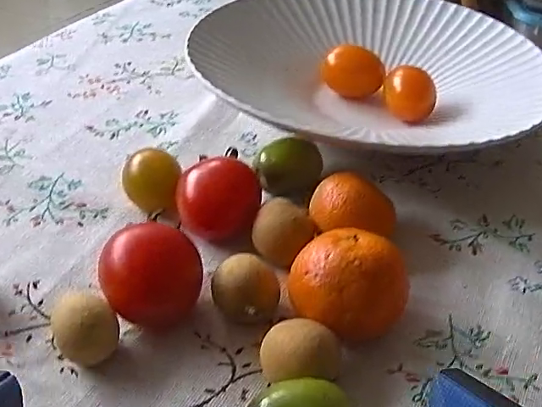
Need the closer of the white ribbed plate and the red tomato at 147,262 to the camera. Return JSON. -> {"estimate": "red tomato"}
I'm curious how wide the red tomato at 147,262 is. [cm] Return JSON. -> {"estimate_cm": 3.7}
